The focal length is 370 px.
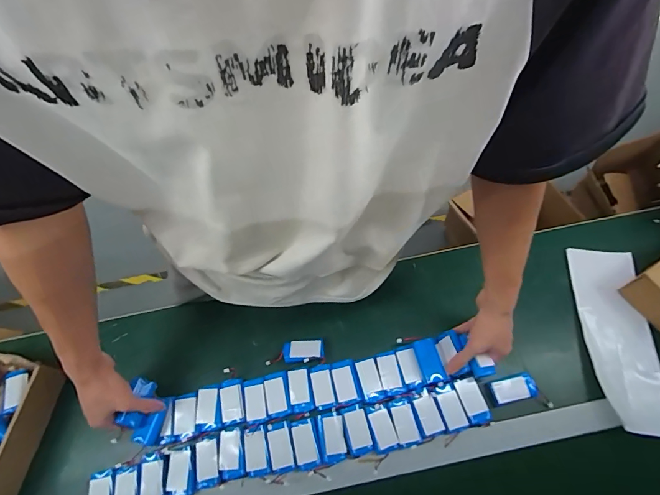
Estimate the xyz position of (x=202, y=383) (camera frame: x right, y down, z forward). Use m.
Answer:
(-0.209, 0.223, 0.606)

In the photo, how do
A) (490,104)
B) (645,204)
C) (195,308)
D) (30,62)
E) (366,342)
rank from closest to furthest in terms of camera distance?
(30,62) → (490,104) → (366,342) → (195,308) → (645,204)

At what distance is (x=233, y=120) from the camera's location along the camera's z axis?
237 millimetres

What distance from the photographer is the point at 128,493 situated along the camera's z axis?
53.5 cm

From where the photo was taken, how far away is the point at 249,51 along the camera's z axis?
0.203 meters

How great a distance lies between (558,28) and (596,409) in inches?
21.69

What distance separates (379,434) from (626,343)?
1.392 feet

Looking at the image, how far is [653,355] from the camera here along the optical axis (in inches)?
22.89

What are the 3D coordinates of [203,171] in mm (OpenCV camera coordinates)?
(-95, -58, 279)

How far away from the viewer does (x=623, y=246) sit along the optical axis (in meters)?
0.681

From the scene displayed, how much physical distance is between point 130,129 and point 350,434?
50.3 centimetres

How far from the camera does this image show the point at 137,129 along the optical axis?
23.9 cm

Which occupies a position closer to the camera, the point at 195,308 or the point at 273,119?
the point at 273,119

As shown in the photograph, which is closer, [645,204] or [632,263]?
[632,263]

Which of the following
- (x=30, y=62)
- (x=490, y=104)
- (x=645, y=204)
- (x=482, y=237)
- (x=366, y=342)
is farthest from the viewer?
(x=645, y=204)

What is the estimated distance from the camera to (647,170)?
127.3 centimetres

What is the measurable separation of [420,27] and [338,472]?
21.60 inches

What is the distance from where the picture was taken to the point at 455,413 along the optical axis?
1.825 feet

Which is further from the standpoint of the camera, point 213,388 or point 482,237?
point 213,388

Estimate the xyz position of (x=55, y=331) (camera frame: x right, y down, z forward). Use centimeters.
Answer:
(-32.5, 9.9, 43.8)

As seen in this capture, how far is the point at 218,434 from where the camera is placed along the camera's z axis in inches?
22.22

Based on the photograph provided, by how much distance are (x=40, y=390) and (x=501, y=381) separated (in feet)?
2.352

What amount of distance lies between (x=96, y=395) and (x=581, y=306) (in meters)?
0.742
